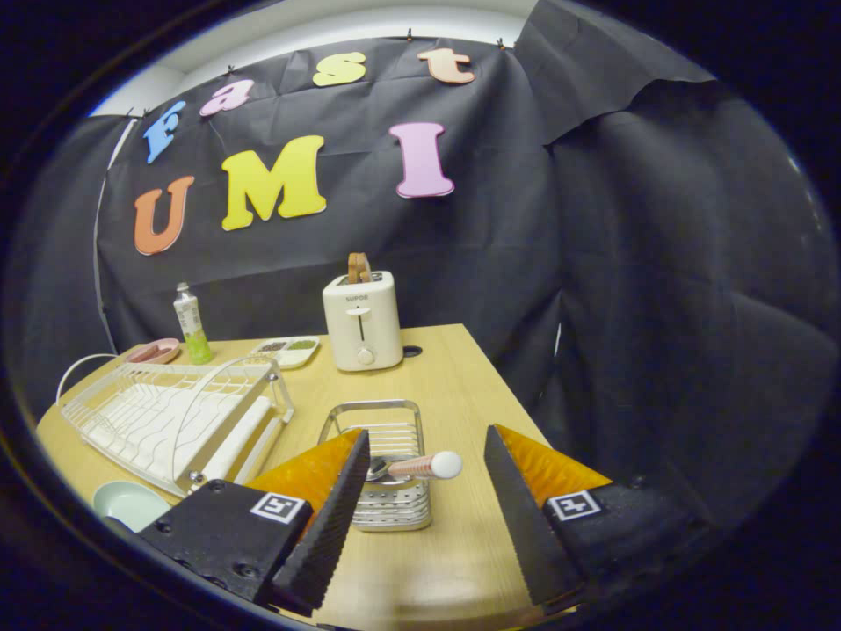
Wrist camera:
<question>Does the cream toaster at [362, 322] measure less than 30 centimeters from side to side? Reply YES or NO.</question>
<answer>YES.</answer>
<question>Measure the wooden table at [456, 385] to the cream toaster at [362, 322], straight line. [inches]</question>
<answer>7.4 inches.</answer>
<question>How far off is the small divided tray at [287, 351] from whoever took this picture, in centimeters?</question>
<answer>56.7 centimeters.</answer>
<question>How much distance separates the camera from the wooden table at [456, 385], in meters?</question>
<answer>0.418 meters.</answer>
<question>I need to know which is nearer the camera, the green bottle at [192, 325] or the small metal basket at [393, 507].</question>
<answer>The small metal basket.</answer>
